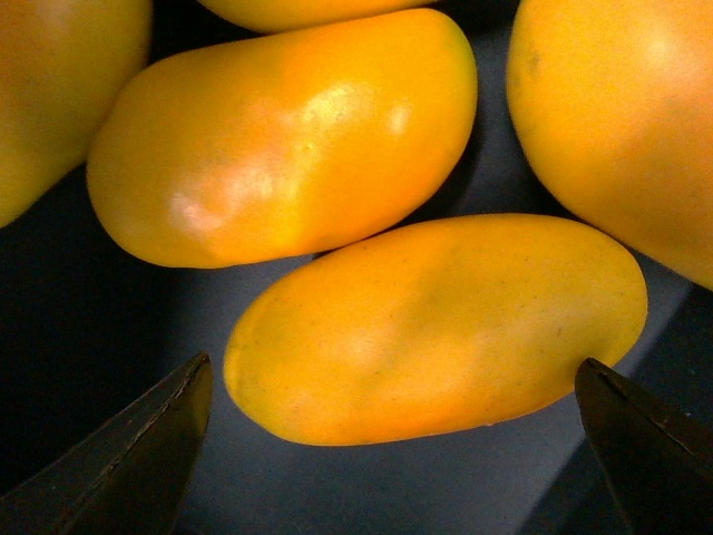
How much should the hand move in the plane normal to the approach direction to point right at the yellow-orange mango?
Right 9mm and up 10mm

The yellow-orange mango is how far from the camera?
Approx. 99mm

